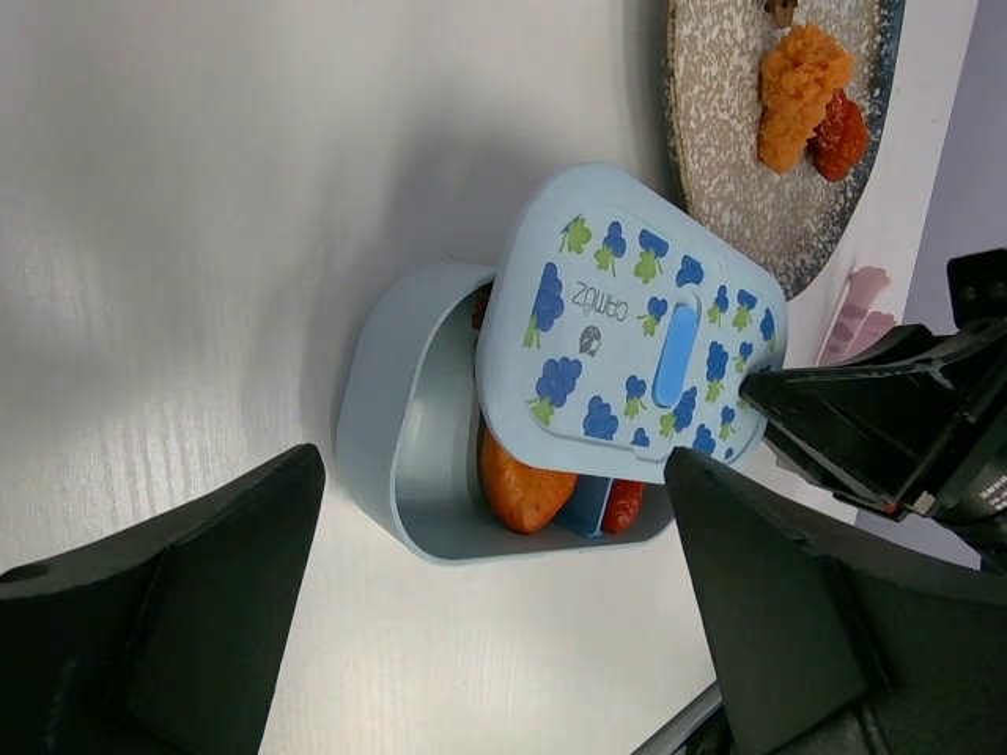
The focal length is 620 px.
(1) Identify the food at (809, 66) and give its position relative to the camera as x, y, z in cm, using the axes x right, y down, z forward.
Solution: (15.2, -15.8, 30.3)
